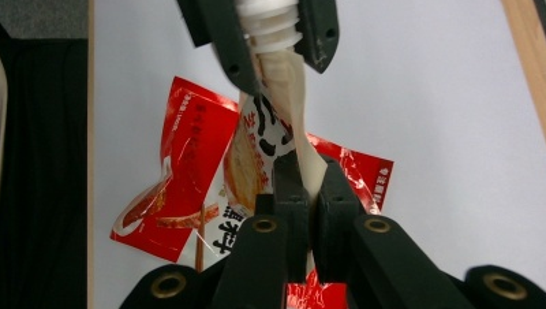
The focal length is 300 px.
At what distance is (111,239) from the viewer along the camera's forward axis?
9.64 inches

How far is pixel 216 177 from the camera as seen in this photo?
0.843 feet

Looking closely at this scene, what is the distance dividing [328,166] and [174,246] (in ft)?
0.612

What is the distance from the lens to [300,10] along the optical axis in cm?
8.8

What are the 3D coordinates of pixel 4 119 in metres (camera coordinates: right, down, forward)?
(-0.279, -0.036, 0.312)

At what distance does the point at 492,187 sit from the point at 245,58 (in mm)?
353

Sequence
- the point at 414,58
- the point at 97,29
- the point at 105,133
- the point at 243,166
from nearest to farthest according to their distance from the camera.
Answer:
the point at 243,166 < the point at 105,133 < the point at 97,29 < the point at 414,58

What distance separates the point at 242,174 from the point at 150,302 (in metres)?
0.108

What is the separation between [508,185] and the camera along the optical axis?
0.327 meters

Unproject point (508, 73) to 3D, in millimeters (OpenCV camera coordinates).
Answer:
(297, -103, 368)

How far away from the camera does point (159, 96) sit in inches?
11.11

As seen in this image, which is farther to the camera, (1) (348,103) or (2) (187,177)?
(1) (348,103)

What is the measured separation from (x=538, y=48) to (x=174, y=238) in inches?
20.97

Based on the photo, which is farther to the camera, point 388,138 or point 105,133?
point 388,138

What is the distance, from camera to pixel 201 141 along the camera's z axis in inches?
10.07

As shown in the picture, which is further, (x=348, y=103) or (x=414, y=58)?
(x=414, y=58)

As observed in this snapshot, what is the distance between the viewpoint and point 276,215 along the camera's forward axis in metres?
0.076

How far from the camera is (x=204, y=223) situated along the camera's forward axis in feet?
0.800

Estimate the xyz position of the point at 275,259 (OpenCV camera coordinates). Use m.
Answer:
(0.000, 0.021, 0.058)

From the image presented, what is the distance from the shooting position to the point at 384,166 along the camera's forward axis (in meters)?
0.288

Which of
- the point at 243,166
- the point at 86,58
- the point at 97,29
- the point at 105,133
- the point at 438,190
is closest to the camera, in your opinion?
the point at 243,166

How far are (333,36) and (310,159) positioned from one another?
0.128 feet

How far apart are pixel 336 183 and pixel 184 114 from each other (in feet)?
0.676
